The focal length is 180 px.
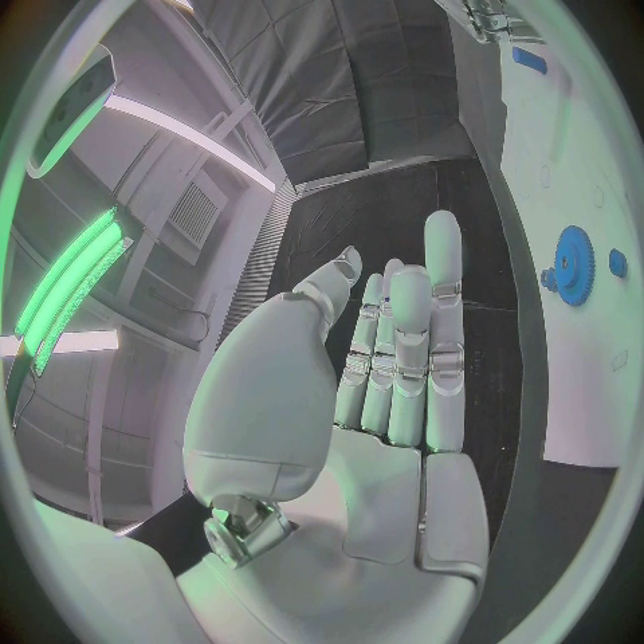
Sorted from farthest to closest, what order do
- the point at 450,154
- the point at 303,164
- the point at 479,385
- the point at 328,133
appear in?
the point at 303,164 → the point at 328,133 → the point at 450,154 → the point at 479,385

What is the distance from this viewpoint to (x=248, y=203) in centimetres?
184.5

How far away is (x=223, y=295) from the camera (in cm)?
141.5

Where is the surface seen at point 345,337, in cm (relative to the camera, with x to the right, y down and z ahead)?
(8.7, 4.9, 78.6)

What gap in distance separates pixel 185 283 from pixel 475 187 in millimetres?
2388

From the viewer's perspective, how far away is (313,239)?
1.14 meters

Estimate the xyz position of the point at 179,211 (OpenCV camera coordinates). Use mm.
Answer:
(-1402, -858, 1285)

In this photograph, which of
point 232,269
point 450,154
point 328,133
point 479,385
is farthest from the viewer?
point 232,269

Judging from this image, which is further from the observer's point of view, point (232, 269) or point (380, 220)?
point (232, 269)

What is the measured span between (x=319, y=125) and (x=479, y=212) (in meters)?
1.08

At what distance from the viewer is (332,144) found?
3.484 feet

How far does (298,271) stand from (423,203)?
31.29 inches

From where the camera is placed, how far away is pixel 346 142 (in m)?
1.02

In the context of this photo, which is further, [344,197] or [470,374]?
[344,197]

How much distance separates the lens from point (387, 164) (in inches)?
42.03

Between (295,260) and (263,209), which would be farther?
(263,209)

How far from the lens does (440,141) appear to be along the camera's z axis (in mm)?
786

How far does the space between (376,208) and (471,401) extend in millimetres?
927

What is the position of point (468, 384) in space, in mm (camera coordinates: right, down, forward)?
(540, 185, 547)

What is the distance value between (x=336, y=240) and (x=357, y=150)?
59.9 centimetres

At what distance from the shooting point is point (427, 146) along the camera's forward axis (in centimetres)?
85.3

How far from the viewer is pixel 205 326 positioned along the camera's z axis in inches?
53.11

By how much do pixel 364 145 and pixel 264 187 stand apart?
3.621 ft
